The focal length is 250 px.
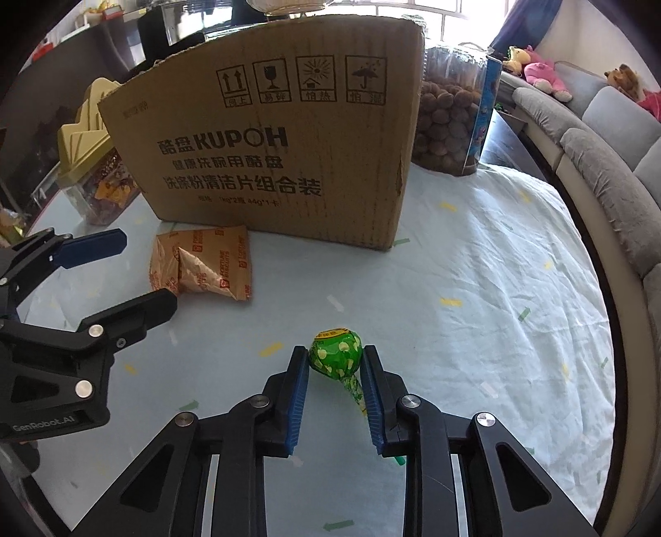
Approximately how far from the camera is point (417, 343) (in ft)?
0.467

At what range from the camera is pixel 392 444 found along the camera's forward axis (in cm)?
6.2

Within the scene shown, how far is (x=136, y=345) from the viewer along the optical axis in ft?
0.476

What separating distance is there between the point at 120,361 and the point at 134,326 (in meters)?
0.101

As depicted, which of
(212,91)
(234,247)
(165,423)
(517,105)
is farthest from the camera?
(517,105)

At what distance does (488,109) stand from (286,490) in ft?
1.103

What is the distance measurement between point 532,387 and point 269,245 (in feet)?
0.700

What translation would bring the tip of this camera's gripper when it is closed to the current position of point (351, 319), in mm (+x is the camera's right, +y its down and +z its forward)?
(10, -16, 24)

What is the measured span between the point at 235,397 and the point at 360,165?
0.144 metres

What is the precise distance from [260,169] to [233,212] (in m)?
0.055

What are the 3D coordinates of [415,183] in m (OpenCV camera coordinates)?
(0.078, -0.097, 0.222)

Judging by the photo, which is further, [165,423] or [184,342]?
[184,342]

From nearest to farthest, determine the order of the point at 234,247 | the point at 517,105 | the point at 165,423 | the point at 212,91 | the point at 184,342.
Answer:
the point at 212,91, the point at 165,423, the point at 184,342, the point at 234,247, the point at 517,105

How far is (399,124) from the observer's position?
3.73 inches

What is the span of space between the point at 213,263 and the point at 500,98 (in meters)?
1.832

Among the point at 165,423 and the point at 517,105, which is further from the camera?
the point at 517,105

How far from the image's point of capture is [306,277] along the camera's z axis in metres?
0.171

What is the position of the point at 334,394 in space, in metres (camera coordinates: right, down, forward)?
(0.000, 0.059, 0.129)

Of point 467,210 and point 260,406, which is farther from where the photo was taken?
point 467,210

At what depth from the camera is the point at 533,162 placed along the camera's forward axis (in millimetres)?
281

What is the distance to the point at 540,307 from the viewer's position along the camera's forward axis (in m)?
0.147

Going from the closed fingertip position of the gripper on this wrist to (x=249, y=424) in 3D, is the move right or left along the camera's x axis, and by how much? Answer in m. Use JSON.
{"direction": "left", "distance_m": 0.026}

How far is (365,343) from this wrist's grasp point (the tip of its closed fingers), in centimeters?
2.3

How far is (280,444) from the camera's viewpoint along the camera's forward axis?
2.41 inches

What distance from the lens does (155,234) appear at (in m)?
0.207

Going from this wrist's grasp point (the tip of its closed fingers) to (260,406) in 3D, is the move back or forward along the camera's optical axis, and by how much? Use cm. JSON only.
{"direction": "back", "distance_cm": 5.6}

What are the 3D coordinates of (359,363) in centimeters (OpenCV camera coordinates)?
(1.1, 3.6, 11.0)
